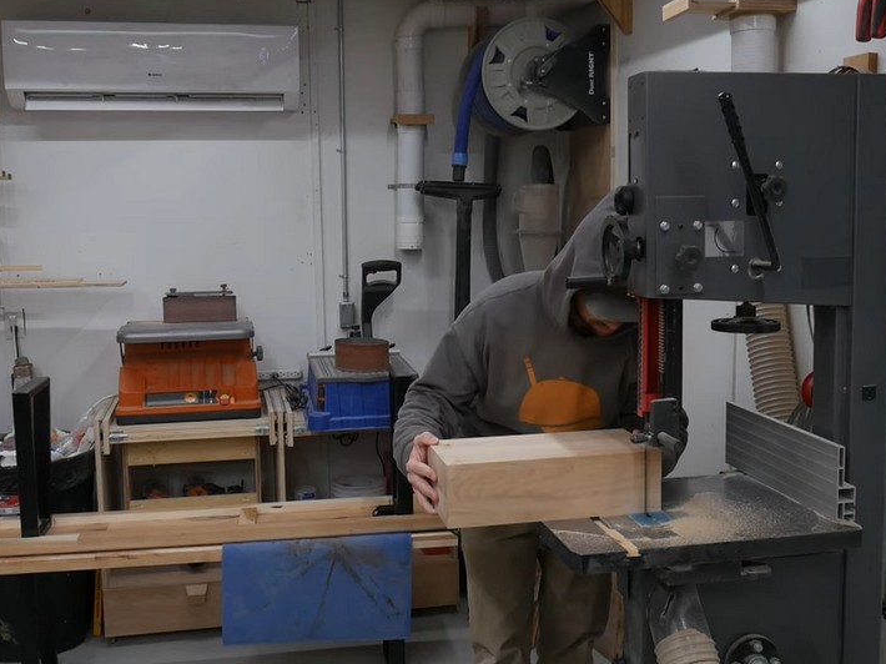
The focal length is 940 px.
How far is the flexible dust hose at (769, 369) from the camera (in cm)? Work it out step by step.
Edge pixels: (764, 303), (780, 420)
Actual size ~ 30.9 cm
Apparent size = sqrt((780 - 764)**2 + (420 - 303)**2) = 118 px
Distance = focal length * actual size / apparent size = 940 * 30.9 / 118 = 246.2 cm
